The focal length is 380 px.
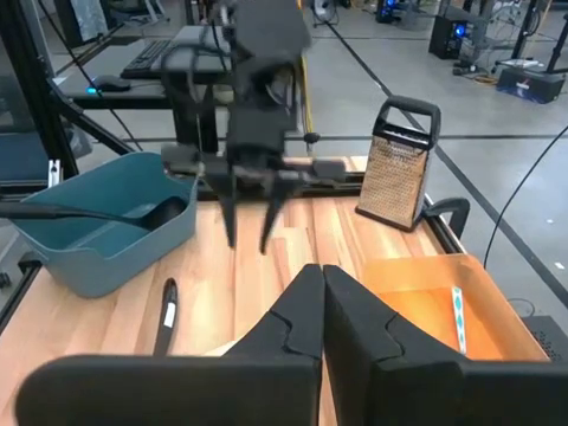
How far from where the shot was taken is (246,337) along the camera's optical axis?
0.06 m

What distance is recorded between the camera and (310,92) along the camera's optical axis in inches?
155.12

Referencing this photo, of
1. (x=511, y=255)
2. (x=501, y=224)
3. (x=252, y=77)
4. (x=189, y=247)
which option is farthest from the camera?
(x=501, y=224)

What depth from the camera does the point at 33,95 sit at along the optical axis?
2.195ft

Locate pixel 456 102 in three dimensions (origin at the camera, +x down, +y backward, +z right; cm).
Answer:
(-110.6, -379.9, 172.2)

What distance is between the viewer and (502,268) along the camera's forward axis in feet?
6.32

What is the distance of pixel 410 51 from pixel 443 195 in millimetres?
3683

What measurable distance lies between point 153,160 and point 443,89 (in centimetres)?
408.9

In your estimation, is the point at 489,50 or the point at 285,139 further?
the point at 489,50

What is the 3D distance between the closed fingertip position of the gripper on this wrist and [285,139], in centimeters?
28.8

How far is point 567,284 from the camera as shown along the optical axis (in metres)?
1.84

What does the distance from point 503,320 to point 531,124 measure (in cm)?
357.0

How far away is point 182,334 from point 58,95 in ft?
1.58

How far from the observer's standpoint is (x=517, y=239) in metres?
2.11

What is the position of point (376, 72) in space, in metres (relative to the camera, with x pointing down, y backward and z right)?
(-1.661, -4.528, 1.101)

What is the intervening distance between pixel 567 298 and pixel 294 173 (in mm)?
1959

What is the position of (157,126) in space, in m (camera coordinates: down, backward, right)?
(-0.739, -3.278, -1.072)

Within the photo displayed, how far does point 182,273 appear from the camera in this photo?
25.86 inches

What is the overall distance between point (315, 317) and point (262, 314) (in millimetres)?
538

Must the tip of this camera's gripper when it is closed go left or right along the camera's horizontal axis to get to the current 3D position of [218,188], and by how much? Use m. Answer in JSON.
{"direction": "left", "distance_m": 0.077}

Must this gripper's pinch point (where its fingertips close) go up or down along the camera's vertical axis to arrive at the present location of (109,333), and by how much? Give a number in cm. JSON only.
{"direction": "down", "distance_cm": 15.6}

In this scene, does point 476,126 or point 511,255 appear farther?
point 476,126

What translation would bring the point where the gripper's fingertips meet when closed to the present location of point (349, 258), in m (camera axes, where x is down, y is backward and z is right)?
(0.063, -0.586, 0.107)

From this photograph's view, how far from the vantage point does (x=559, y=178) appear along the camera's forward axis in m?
2.65

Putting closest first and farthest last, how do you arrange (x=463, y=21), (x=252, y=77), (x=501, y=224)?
(x=252, y=77), (x=501, y=224), (x=463, y=21)

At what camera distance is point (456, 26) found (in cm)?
480.0

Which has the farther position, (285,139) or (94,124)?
(94,124)
